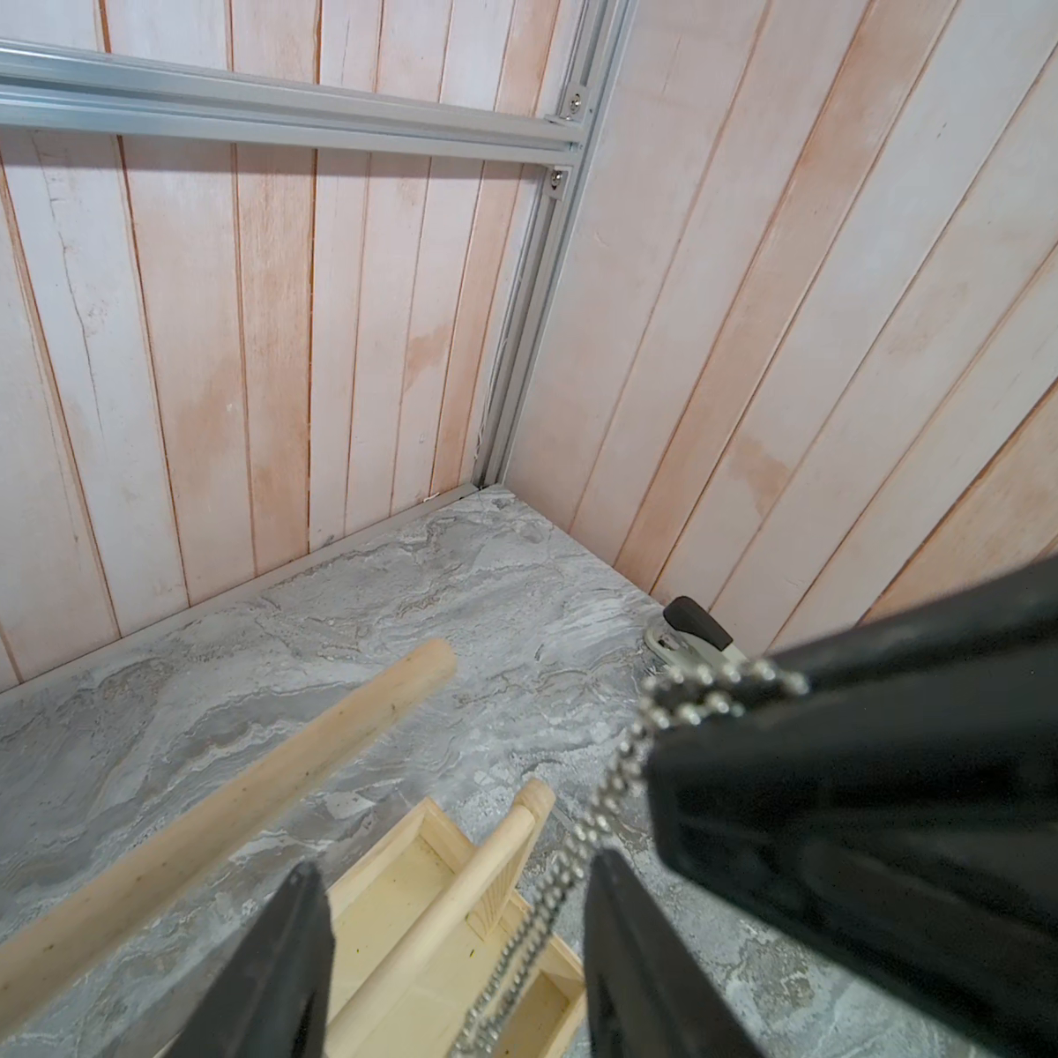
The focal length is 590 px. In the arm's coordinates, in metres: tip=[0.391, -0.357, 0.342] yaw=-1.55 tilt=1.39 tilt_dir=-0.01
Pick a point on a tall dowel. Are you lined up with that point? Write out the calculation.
Tall dowel: pixel (51, 953)
Going straight down, the gripper lands: below the image
Offset right in the image: about -0.088 m
Offset up in the image: about 0.014 m
Image right, in the arm's axes = (cos(yaw), sin(yaw)) = (cos(-1.55), sin(-1.55)) = (0.021, -1.000)
Image up, in the arm's axes = (-sin(yaw), cos(yaw)) = (1.000, 0.021)
Move = offset right * image right + offset up * image up = -0.088 * (0.021, -1.000) + 0.014 * (1.000, 0.021) = (0.012, 0.088) m
Target = tip + move = (0.391, -0.357) + (0.012, 0.088) = (0.403, -0.269) m
Distance to move = sqrt(0.012^2 + 0.088^2) = 0.089 m
Lined up (within 0.02 m)? 0.089 >= 0.02, so no
